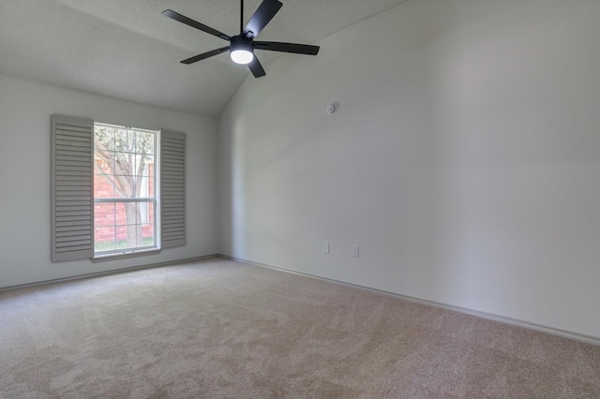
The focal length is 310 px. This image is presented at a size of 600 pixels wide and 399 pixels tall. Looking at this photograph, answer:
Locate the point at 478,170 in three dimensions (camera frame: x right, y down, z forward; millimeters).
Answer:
(1575, -252, 2695)

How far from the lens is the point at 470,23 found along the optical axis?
2.72 metres

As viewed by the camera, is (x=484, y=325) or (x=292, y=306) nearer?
(x=484, y=325)

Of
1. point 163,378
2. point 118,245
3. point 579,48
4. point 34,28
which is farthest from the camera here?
point 118,245

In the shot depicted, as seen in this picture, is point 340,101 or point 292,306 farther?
point 340,101

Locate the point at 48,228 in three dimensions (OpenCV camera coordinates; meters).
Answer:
(-3.15, 0.36, 3.83)

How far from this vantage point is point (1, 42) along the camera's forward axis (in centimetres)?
319

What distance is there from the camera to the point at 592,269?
2.21 meters

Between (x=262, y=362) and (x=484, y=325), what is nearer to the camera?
(x=262, y=362)

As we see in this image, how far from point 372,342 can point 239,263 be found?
3.05 m

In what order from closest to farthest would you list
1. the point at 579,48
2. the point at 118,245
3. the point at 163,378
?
the point at 163,378
the point at 579,48
the point at 118,245

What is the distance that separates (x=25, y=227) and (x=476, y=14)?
532 cm

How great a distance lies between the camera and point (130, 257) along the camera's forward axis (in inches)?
178

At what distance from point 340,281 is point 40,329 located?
2876 mm

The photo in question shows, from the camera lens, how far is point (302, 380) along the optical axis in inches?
70.5

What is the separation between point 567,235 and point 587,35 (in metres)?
1.47

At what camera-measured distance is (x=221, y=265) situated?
4.79 m

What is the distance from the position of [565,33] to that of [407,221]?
1915 millimetres

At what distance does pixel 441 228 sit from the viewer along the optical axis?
2.91 m

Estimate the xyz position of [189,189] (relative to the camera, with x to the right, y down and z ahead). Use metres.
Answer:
(-1.88, -0.17, 5.21)

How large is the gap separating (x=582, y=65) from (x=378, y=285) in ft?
8.31

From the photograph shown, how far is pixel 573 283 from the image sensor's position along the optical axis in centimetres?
228

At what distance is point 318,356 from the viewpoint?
2.06 m
